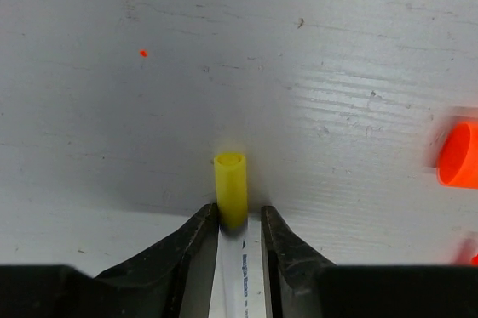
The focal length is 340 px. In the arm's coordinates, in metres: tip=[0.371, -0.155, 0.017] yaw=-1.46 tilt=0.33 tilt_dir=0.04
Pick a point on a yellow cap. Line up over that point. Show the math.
Yellow cap: at (229, 165)
Going straight down, the gripper lands at: (238, 212)
Gap right in the picture ≈ -0.003 m
Gap up in the picture ≈ 0.028 m
Picture right, in the arm's axes = (cos(yaw), sin(yaw)) = (cos(-1.46), sin(-1.46)) = (0.111, -0.994)
Picture up, in the arm's axes = (-sin(yaw), cos(yaw)) = (0.994, 0.111)
Move = gap right × picture right + gap up × picture up = -0.003 × (0.111, -0.994) + 0.028 × (0.994, 0.111) = (0.027, 0.006) m
Goal = tip + move = (0.371, -0.155) + (0.027, 0.006) = (0.398, -0.149) m
Length of the move = √(0.027² + 0.006²) = 0.028 m
Lined up before moving (within 0.02 m)? 0.028 ≥ 0.02, so no
